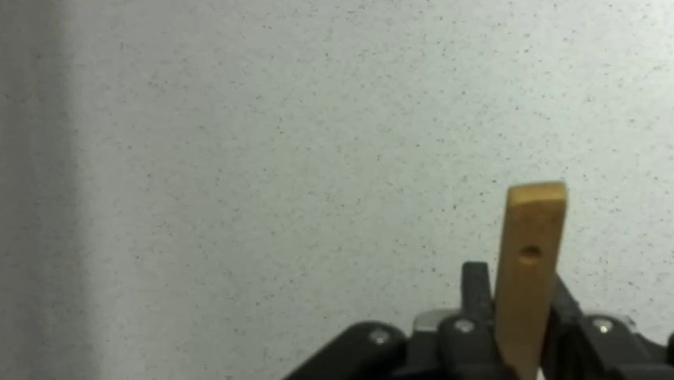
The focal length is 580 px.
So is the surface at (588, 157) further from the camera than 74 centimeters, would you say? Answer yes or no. No.
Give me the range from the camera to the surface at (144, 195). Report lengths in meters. I'd estimate 0.424 meters.
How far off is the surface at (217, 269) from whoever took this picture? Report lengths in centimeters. About 39.6 centimeters.
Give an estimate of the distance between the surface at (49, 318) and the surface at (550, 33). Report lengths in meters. I'd say 0.391 meters.
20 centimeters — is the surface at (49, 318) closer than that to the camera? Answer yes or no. No.
